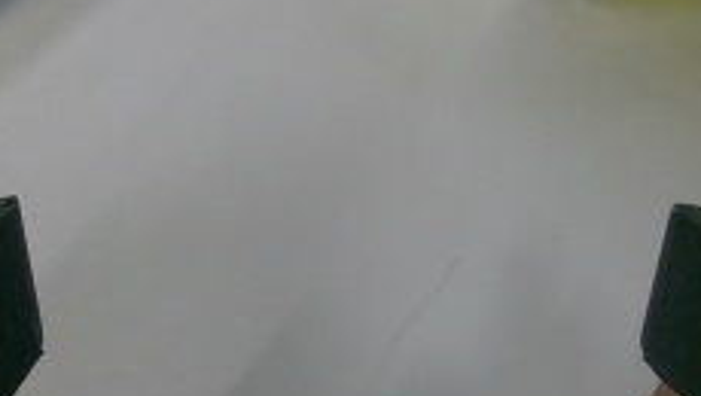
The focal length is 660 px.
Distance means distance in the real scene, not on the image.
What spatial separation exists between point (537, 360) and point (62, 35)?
6.41 inches

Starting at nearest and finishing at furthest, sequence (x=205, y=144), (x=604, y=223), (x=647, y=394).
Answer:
1. (x=647, y=394)
2. (x=604, y=223)
3. (x=205, y=144)

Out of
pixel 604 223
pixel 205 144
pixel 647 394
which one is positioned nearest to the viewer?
pixel 647 394

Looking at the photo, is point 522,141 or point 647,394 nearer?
point 647,394

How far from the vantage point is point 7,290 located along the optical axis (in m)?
0.085

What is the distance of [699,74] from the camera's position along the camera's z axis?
17.1cm

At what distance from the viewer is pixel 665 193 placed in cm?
15.2

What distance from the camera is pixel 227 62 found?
7.30 inches

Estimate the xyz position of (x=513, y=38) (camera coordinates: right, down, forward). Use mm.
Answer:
(42, -42, 182)

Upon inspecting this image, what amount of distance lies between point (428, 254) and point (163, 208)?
0.212ft

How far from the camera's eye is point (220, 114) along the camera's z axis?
6.89 inches

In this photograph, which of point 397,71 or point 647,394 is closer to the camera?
point 647,394

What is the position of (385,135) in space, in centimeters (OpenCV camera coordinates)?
(0.8, -1.5, 16.7)

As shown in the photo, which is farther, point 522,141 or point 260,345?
point 522,141

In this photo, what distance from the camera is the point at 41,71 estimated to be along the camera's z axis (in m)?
0.190

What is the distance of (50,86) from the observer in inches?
7.32

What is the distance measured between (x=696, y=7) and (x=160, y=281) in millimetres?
155

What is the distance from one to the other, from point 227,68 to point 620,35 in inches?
4.09

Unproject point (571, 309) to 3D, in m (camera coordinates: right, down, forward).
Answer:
(0.045, 0.023, 0.138)

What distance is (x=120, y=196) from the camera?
0.162 meters

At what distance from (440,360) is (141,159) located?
9.1 cm

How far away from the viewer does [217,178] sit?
0.534 ft

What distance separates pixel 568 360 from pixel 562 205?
0.037 metres
